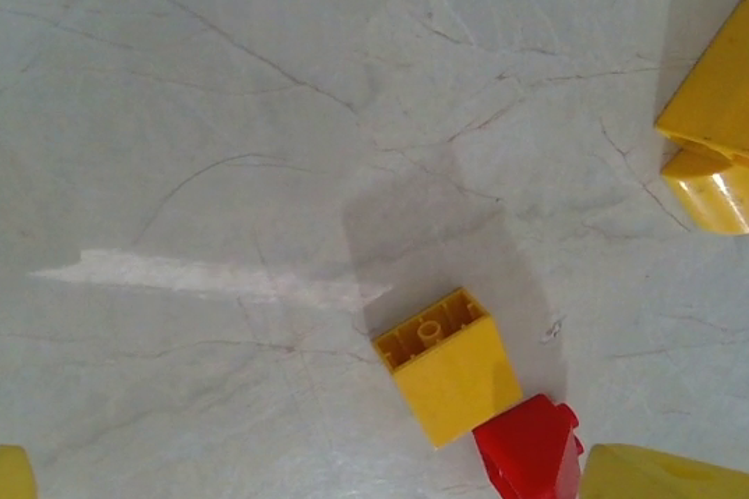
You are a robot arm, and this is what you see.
Should a person facing the camera turn left to look at the red brick at pixel column 532, row 464? Yes
For the red brick at pixel column 532, row 464 to switch to the other side of the gripper, must it move left or right in the camera's view? Left
